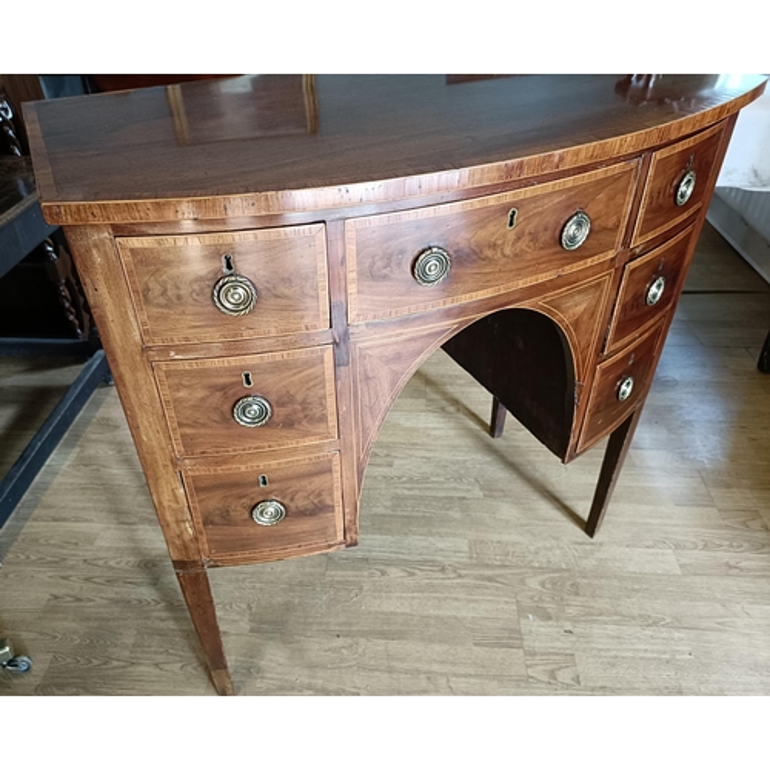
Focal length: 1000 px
How far off is the tapered square leg seen at 207,626 from the front leg seen at 612,470? (in m)
0.88m

Who's closer to the camera, the tapered square leg seen at 207,626 or the front leg seen at 612,470?
the tapered square leg

What's the spatial distance between point 77,610 and point 302,234? (in m)
1.09m

How much farther than point 77,610 is point 418,465 from the camera? (in m)
0.38m

Camera distance of point 302,234? (in m)
1.32m

